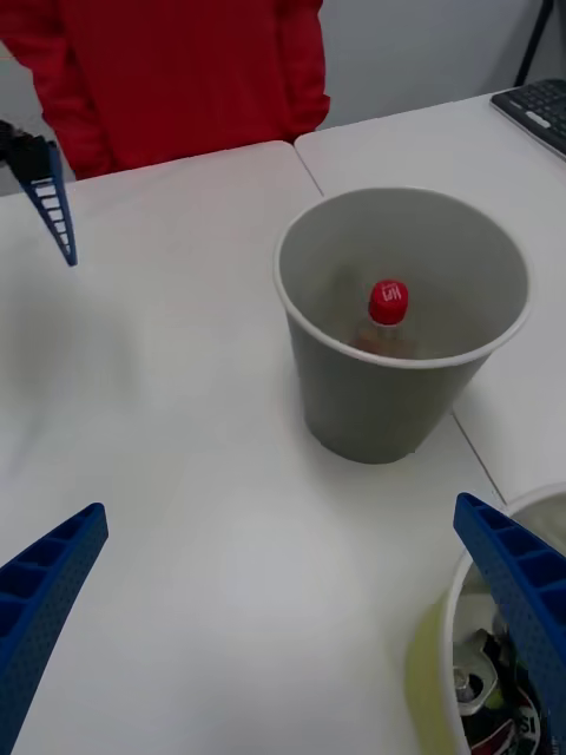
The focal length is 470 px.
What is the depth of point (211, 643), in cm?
42.7
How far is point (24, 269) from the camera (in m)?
0.702
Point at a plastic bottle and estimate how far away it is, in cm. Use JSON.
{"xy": [388, 309], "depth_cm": 37.2}
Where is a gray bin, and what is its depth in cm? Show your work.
Position in the image: (366, 413)
Edge pixels: (287, 230), (467, 382)
Size in the image = √((467 - 287)² + (382 - 230)²) = 236 px
Physical size ≈ 19.6 cm
Depth = focal length × physical size / size in the image = 470 × 19.6 / 236 = 39.0 cm
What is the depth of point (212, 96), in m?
0.809
